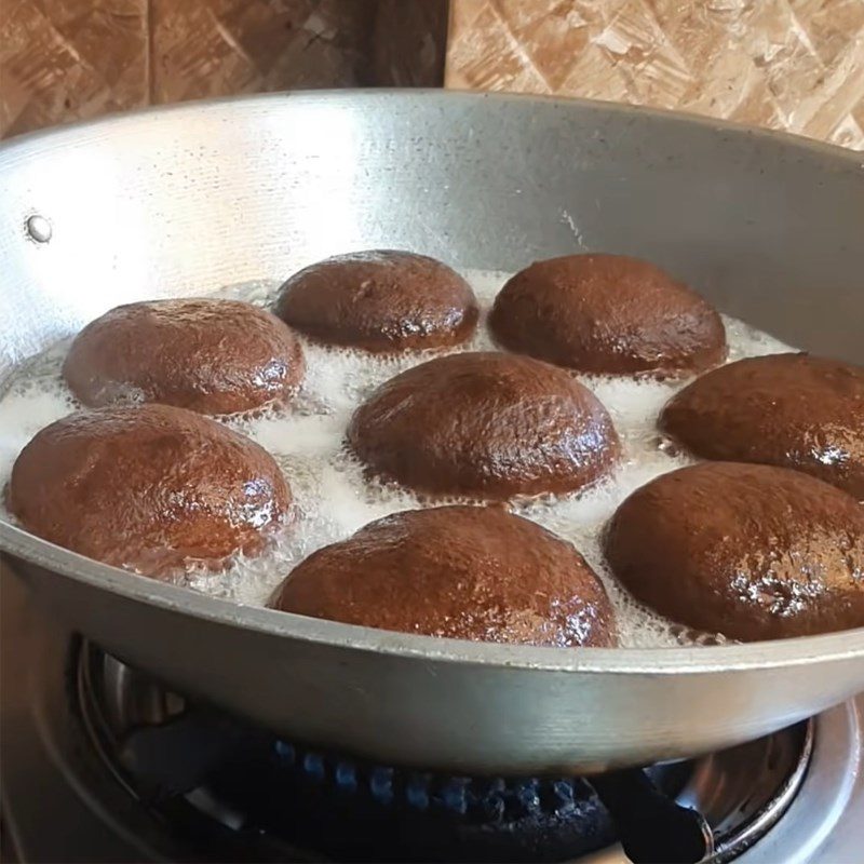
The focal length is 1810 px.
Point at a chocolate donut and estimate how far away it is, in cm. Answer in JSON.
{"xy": [456, 581], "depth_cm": 47.6}
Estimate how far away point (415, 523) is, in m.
0.50
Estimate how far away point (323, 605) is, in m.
0.47
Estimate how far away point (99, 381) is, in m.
0.60
